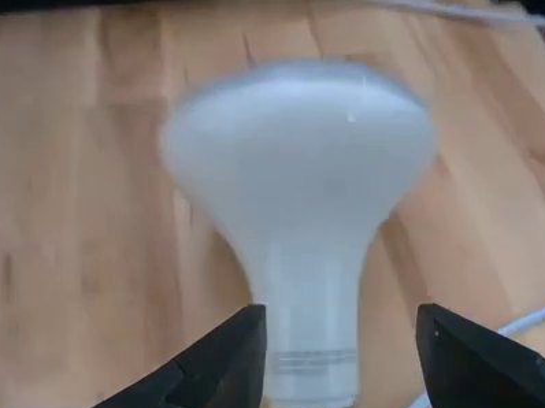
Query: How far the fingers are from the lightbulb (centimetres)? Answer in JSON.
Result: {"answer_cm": 5.9}
